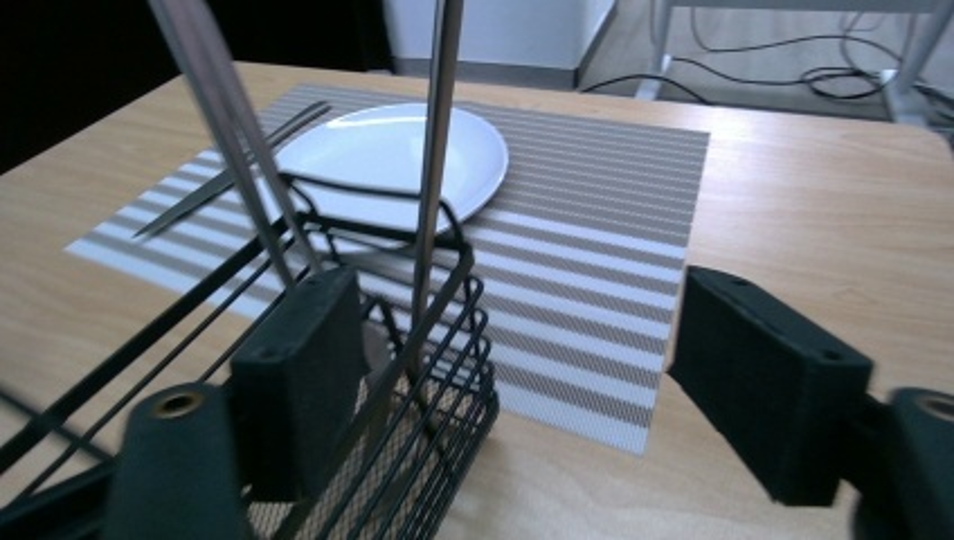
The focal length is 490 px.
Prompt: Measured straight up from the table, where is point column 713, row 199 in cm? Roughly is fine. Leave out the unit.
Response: 0

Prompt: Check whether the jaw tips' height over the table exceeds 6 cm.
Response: Yes.

